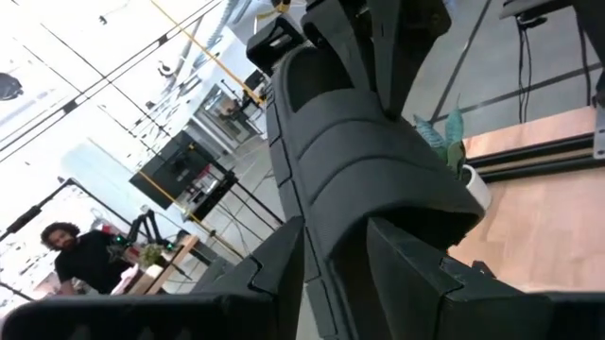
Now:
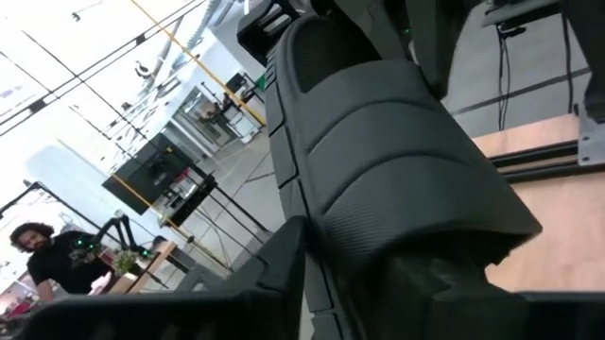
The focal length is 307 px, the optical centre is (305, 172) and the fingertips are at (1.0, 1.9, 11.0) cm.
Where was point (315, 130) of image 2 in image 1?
[303, 142]
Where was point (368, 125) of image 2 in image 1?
[340, 137]
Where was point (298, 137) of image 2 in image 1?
[291, 147]
